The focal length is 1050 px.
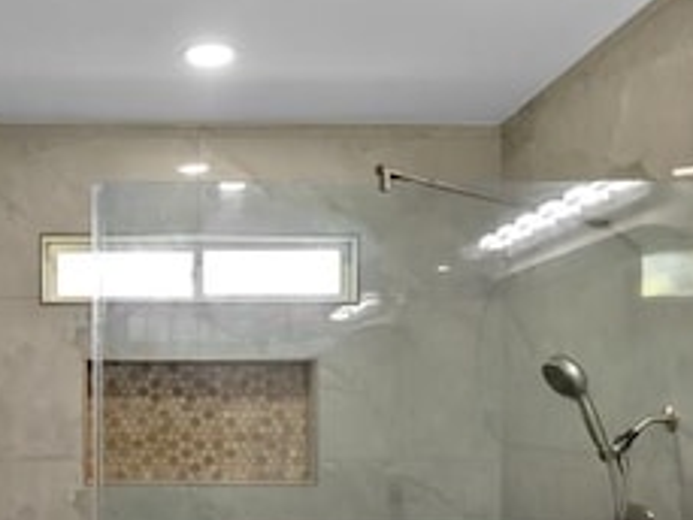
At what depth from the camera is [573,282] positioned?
2.57 metres

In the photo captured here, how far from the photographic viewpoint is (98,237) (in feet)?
7.46

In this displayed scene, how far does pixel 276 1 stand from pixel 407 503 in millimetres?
1301

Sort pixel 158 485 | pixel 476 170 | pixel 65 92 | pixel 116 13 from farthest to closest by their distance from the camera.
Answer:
pixel 476 170, pixel 65 92, pixel 116 13, pixel 158 485

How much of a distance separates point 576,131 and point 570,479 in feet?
4.25

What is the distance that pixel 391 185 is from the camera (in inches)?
96.5

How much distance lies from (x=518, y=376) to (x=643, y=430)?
1.05 feet

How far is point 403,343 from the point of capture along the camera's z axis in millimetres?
2399

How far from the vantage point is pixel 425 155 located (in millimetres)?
4040

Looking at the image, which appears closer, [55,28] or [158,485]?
[158,485]

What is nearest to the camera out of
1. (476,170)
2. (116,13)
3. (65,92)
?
(116,13)

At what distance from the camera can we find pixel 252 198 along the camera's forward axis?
2355mm

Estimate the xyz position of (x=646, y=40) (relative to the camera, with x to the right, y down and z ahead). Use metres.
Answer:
(0.75, -0.54, 2.98)

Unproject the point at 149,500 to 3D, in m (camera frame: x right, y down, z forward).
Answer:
(-0.42, 0.52, 2.21)

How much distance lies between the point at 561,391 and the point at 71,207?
2.02m

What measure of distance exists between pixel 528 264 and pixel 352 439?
22.8 inches

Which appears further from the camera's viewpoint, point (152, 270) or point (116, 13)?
point (116, 13)

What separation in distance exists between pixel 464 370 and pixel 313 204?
50 cm

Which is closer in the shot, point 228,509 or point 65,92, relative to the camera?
point 228,509

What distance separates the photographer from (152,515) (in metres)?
2.22

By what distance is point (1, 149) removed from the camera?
12.3 ft

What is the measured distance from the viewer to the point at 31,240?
3.74m

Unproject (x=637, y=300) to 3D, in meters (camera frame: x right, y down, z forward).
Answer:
(0.66, 0.11, 2.58)
